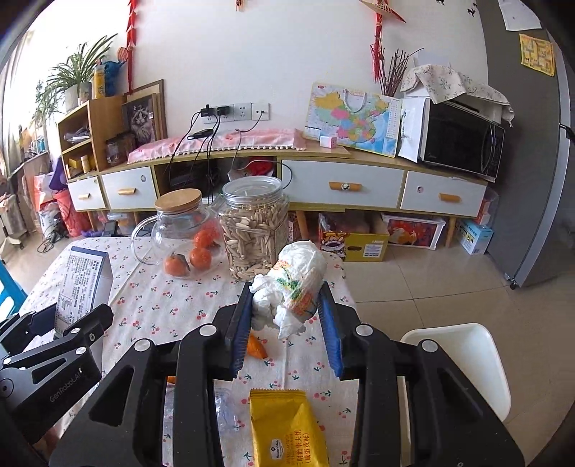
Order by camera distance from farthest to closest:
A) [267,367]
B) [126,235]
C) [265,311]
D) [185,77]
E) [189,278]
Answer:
1. [126,235]
2. [185,77]
3. [189,278]
4. [267,367]
5. [265,311]

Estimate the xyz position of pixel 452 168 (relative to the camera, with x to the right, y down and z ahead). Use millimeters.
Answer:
(667, -266, 683)

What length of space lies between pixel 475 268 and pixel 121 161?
189.6cm

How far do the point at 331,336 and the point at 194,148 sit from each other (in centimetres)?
90.6

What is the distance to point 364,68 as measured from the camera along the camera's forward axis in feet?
2.47

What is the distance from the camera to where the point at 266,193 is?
28.0 centimetres

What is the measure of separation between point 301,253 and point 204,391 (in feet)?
0.27

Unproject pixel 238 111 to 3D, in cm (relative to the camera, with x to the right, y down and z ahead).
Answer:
(-23.8, -58.9, 93.1)

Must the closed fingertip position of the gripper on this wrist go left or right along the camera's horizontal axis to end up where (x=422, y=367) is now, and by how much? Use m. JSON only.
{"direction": "right", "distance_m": 0.044}

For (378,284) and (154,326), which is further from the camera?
(378,284)

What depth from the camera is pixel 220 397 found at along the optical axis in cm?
18.8

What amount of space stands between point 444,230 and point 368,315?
681mm

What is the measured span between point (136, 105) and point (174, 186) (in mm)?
615

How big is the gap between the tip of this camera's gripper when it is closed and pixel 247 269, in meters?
0.22

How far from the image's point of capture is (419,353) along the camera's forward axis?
61mm

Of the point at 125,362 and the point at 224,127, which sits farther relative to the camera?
the point at 224,127

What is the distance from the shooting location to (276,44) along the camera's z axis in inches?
29.19

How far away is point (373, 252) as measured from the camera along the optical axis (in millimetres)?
853

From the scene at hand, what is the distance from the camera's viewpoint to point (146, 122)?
0.92 meters

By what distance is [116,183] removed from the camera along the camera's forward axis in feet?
2.72

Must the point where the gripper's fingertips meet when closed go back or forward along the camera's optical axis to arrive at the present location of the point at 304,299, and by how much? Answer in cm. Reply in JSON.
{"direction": "back", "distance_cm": 2.5}

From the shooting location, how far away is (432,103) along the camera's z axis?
0.55 m

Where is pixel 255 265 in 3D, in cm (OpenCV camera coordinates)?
(-4.9, 4.7, 33.3)

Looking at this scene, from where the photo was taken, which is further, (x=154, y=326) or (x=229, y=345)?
(x=154, y=326)

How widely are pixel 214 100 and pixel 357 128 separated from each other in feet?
2.25

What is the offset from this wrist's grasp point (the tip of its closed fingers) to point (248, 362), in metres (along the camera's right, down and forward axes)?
(-0.049, 0.117, 0.102)

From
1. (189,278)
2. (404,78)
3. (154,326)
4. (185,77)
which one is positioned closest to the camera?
(154,326)
